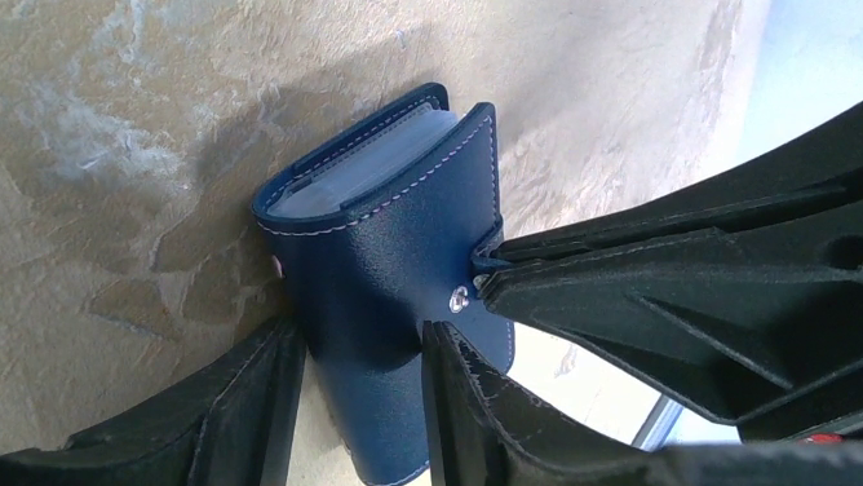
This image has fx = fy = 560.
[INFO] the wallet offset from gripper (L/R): 4 millimeters right
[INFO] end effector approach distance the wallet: 8 millimeters
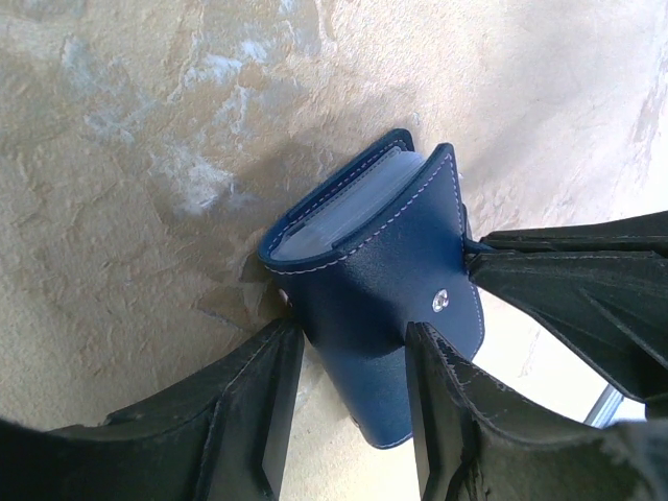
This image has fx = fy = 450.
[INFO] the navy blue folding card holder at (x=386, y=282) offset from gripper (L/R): 11 millimeters right
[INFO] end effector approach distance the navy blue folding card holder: 7 millimeters
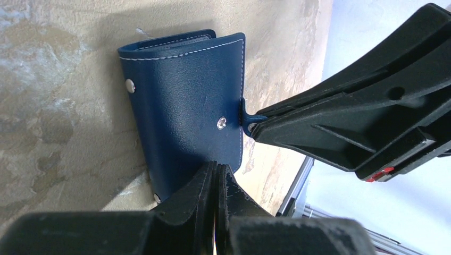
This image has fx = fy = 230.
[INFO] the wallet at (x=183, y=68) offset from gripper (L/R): 14 millimeters left
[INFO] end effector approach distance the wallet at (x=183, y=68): 15 millimeters
